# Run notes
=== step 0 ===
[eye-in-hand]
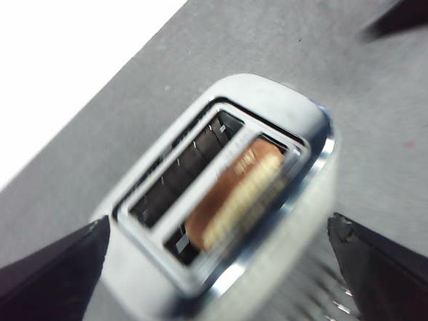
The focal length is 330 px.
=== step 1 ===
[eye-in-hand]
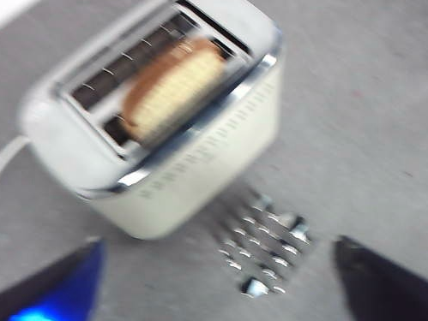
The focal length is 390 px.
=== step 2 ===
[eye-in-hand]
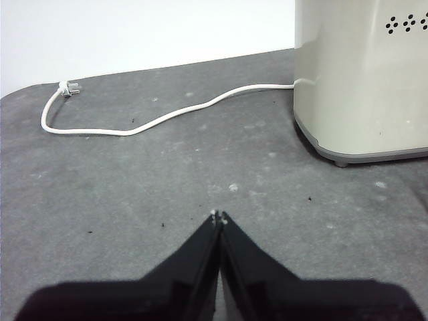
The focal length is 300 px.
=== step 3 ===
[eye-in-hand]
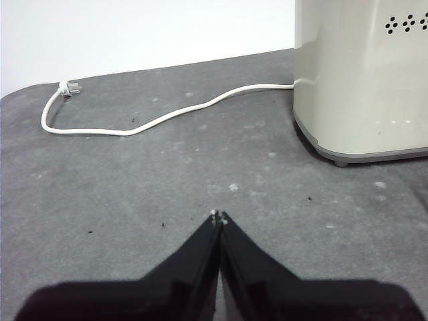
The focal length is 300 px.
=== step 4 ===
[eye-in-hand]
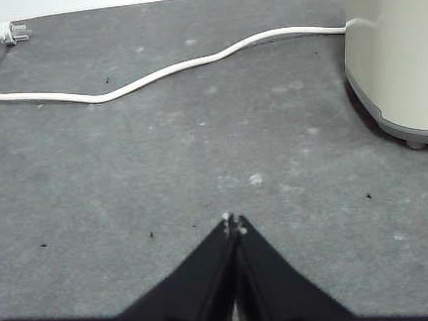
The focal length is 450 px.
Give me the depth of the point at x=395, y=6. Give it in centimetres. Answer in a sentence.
The distance from the camera to the point at x=395, y=6 is 27.4 cm.
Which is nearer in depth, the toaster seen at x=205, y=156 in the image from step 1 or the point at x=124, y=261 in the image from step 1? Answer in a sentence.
Comparing how far the toaster seen at x=205, y=156 in the image from step 1 and the point at x=124, y=261 in the image from step 1 are from the camera, the nearer is the toaster seen at x=205, y=156 in the image from step 1.
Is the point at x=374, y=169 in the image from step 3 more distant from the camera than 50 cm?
Nope
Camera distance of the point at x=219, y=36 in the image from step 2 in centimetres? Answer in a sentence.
The depth at the point at x=219, y=36 in the image from step 2 is 70.6 cm.
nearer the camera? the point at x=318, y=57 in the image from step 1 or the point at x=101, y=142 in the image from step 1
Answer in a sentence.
Of the point at x=318, y=57 in the image from step 1 and the point at x=101, y=142 in the image from step 1, nearest the camera position is the point at x=101, y=142 in the image from step 1.
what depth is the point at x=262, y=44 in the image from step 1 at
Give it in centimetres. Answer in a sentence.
Relative to the camera, the point at x=262, y=44 in the image from step 1 sits at a depth of 37.2 cm.
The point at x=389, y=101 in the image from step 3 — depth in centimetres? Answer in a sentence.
The camera is separated from the point at x=389, y=101 in the image from step 3 by 27.1 cm.
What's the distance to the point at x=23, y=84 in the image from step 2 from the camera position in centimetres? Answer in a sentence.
The point at x=23, y=84 in the image from step 2 lies at roughly 71.9 cm from the camera.
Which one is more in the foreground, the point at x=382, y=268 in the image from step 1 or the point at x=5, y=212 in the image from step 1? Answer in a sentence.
Depth-wise, of the point at x=382, y=268 in the image from step 1 and the point at x=5, y=212 in the image from step 1, the nearer is the point at x=382, y=268 in the image from step 1.
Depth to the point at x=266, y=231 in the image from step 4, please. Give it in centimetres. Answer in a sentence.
The distance from the camera to the point at x=266, y=231 in the image from step 4 is 28.3 cm.
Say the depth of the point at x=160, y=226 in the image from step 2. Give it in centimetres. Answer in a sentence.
From the lens, the point at x=160, y=226 in the image from step 2 is about 29.1 cm away.
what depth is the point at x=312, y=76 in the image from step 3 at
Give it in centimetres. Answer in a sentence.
By my estimate, the point at x=312, y=76 in the image from step 3 is 31.6 cm from the camera.
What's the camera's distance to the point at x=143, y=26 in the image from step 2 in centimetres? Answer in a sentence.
The distance between the lens and the point at x=143, y=26 in the image from step 2 is 67.8 cm.
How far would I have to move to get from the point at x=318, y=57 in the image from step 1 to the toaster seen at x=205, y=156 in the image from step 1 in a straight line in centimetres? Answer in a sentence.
Between the point at x=318, y=57 in the image from step 1 and the toaster seen at x=205, y=156 in the image from step 1, the distance is 28.7 cm.
